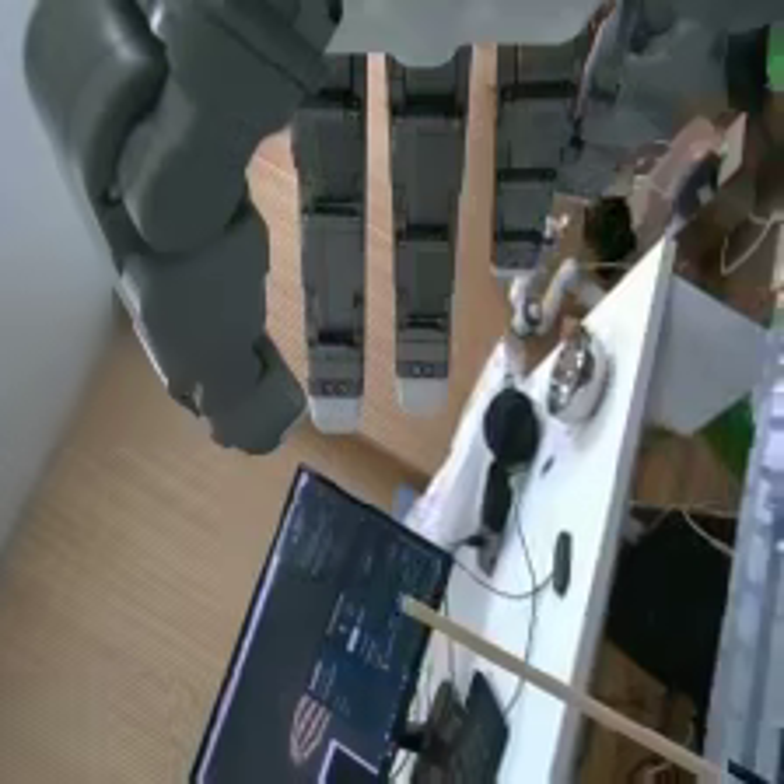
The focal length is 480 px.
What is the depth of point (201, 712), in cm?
232.0
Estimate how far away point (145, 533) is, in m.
2.447
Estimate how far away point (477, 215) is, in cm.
297.9
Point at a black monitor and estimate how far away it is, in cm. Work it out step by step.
Pixel: (323, 677)
Edges: (247, 624), (415, 684)
Size in pixels = √((415 - 247)² + (684 - 624)²) = 178 px
True size ≈ 31.9 cm
Depth = focal length × true size / size in pixels = 480 × 31.9 / 178 = 86.0 cm
